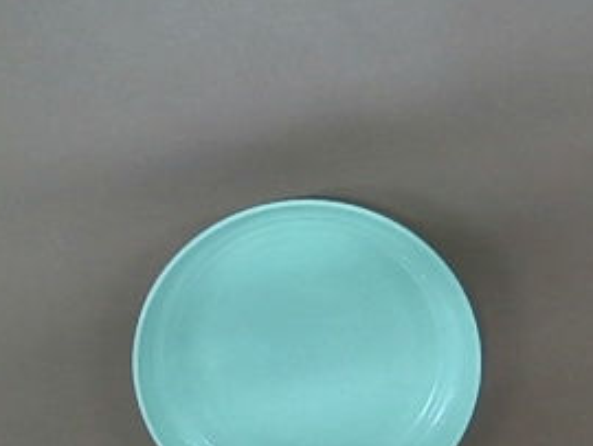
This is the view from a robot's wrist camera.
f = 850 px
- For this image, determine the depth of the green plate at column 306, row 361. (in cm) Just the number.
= 51.0
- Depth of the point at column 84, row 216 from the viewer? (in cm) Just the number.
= 50.2
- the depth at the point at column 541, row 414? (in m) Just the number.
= 0.517
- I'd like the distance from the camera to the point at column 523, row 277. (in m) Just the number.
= 0.498
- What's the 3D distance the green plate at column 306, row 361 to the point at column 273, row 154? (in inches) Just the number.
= 4.9
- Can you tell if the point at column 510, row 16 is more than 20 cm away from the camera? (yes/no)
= yes
